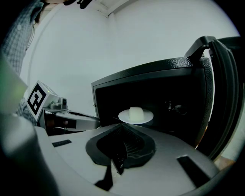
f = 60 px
The depth of pixel x=94, y=126 is 12.9 cm.
